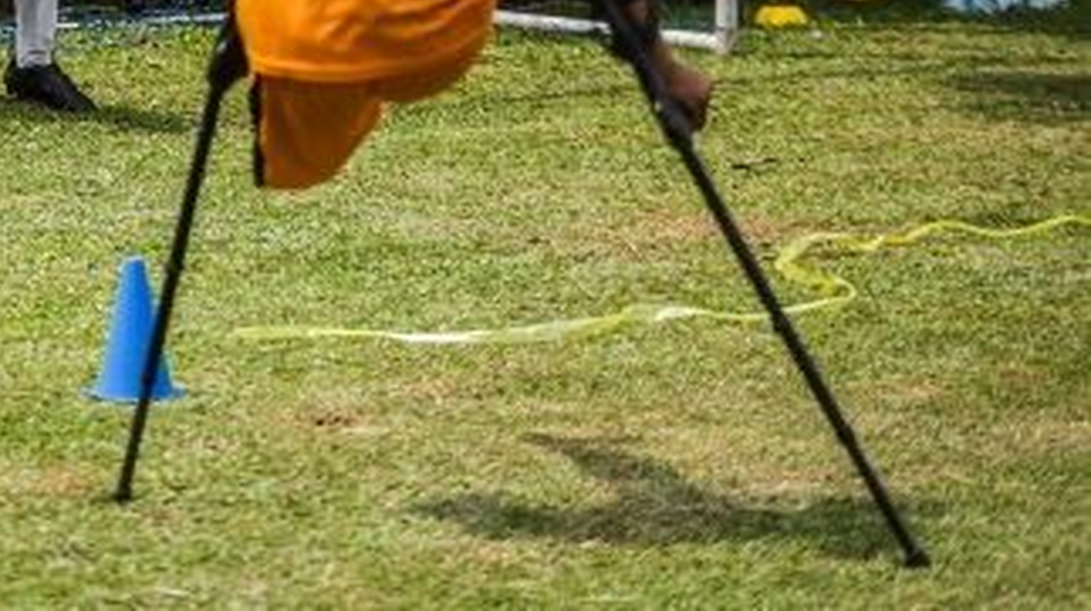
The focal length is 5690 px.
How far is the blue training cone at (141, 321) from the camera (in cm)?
1159.4
